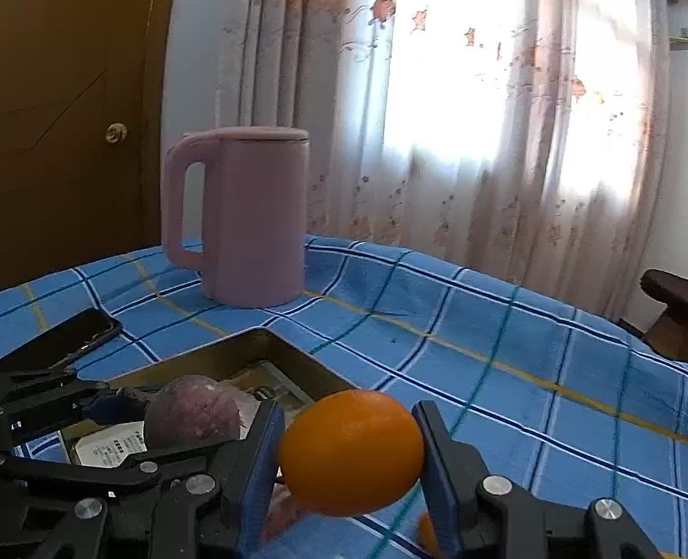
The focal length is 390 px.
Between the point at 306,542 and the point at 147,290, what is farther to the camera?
the point at 147,290

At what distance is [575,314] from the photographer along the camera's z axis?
38.6 cm

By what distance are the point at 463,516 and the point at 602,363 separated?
0.370 meters

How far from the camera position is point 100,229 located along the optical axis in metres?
0.959

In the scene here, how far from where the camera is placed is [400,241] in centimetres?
130.1

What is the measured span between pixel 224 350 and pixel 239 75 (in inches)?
32.32

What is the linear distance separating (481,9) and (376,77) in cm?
51.1

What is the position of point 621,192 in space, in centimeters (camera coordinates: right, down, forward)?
(147.8, -50.0, 164.7)

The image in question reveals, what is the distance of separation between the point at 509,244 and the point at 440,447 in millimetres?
1436

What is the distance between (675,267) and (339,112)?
218.0 cm

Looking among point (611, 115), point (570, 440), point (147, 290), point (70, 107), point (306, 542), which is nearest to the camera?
point (306, 542)

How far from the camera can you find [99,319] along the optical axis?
0.381 metres

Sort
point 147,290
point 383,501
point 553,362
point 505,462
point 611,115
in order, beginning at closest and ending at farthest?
point 383,501 < point 505,462 < point 553,362 < point 147,290 < point 611,115

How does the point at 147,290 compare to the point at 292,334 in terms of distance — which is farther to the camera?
the point at 147,290

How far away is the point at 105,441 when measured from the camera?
0.765 ft

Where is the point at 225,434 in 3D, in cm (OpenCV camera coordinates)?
(-5.3, 6.8, 15.6)

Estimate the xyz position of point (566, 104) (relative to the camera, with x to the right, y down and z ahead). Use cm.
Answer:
(91.0, -74.3, 128.8)

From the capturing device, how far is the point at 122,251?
102.7cm

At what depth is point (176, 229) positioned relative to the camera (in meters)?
0.413

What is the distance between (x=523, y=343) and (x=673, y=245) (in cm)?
227.8

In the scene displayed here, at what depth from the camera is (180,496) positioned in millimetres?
67

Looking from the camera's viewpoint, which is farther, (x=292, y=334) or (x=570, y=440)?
(x=292, y=334)

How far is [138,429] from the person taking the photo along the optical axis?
10.02 inches
